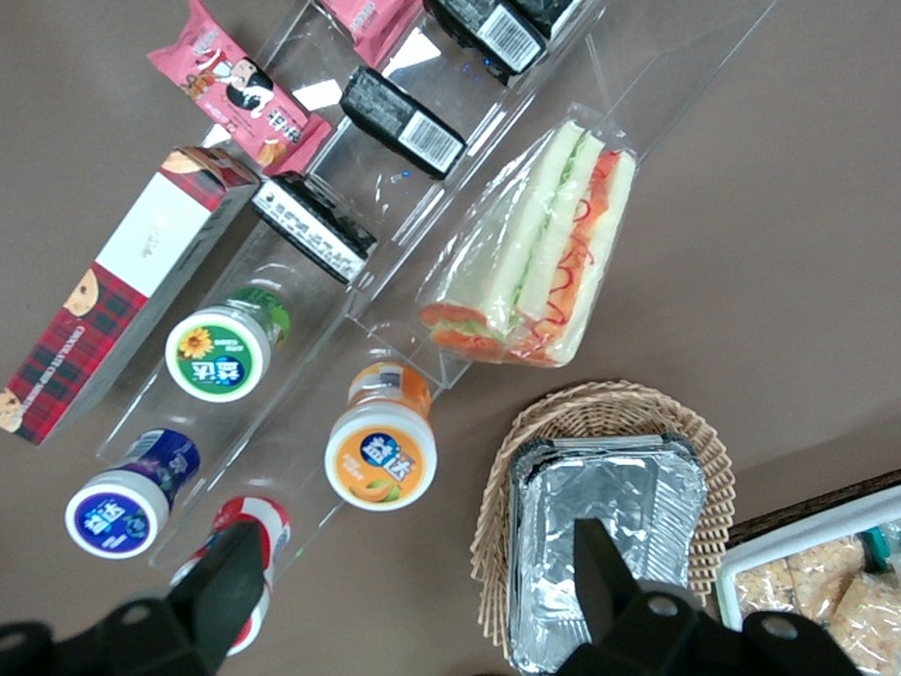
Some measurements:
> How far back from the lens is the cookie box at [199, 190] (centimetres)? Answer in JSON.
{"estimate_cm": 33.9}
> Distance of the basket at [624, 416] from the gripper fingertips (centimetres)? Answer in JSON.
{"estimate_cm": 39.5}
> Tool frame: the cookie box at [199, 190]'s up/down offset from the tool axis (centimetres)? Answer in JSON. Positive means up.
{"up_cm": 12.2}
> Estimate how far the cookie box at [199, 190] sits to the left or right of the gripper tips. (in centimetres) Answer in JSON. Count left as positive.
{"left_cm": 15.3}
